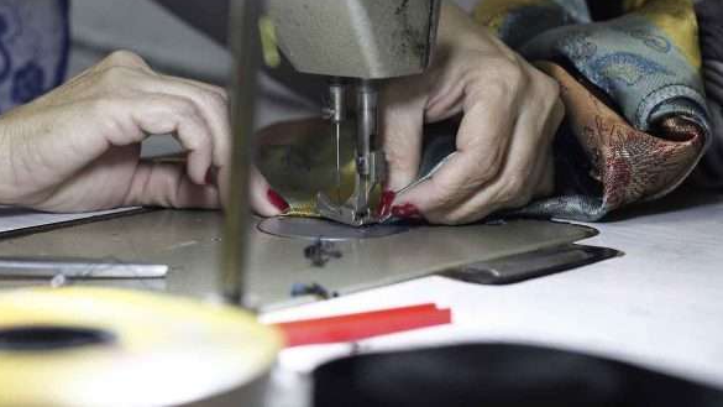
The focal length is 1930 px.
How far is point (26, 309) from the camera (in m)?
0.633
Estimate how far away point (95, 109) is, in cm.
94.4
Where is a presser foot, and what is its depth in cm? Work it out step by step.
Pixel: (357, 198)
Edge pixels: (336, 220), (383, 156)
Span in pixels = √((383 - 336)² + (220 - 156)²) = 79 px
Actual span ≈ 3.8 cm
Distance from the camera = focal length · actual span / span in pixels = 1930 · 3.8 / 79 = 92.8 cm
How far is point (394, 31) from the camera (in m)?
0.861
